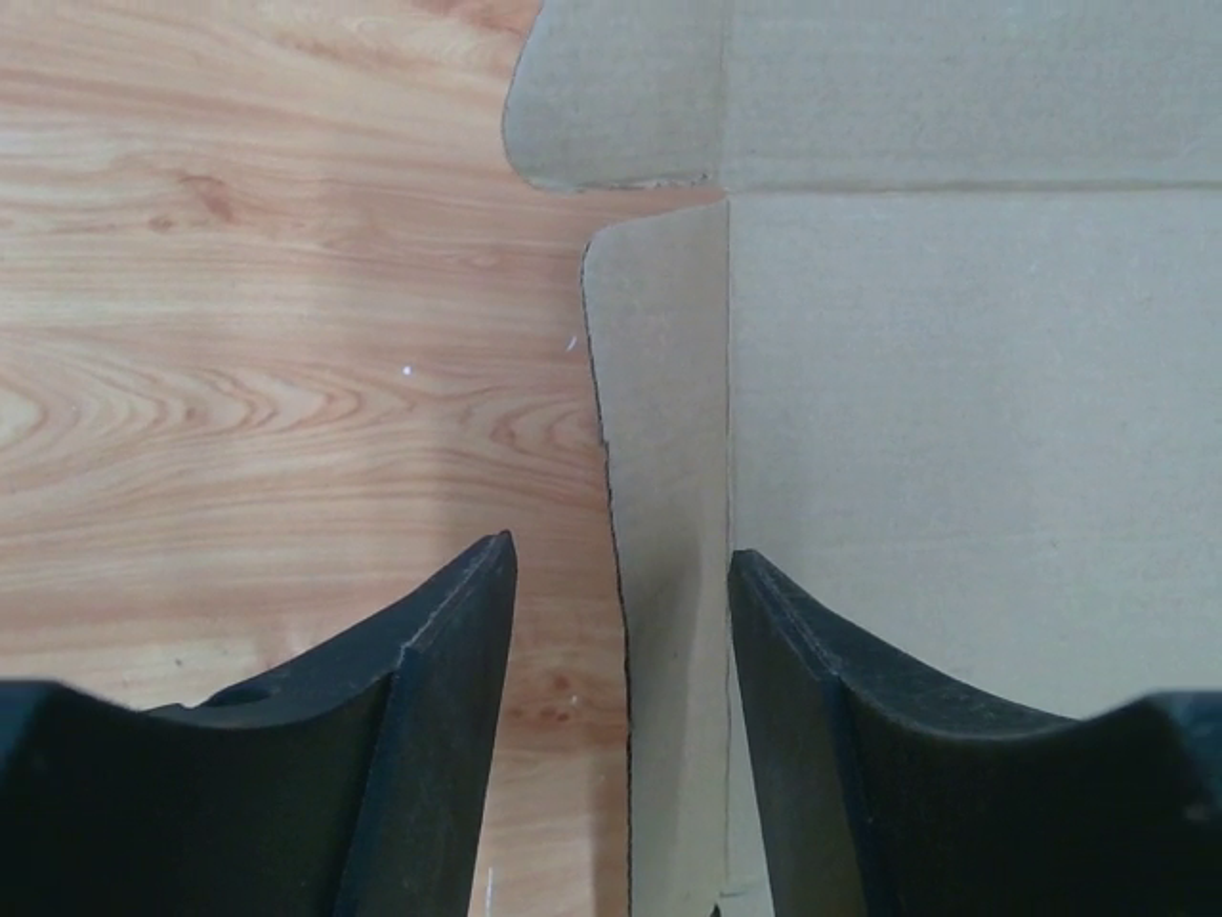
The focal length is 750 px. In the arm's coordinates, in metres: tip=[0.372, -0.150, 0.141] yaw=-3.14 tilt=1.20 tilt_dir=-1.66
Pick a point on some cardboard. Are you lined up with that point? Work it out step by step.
Cardboard: at (913, 371)
Spot straight below the gripper: (540, 622)
Offset right in the picture ≈ 0.070 m
Offset up in the picture ≈ 0.049 m
Picture right, in the arm's axes = (cos(yaw), sin(yaw)) = (cos(-3.14), sin(-3.14)) = (-1.000, -0.002)
Picture up, in the arm's axes = (-sin(yaw), cos(yaw)) = (0.002, -1.000)
Move = offset right × picture right + offset up × picture up = 0.070 × (-1.000, -0.002) + 0.049 × (0.002, -1.000) = (-0.070, -0.049) m
New position = tip + move = (0.372, -0.150) + (-0.070, -0.049) = (0.302, -0.199) m
Length of the move = √((-0.070)² + (-0.049)²) = 0.085 m
Lined up (within 0.02 m)? 0.085 ≥ 0.02, so no
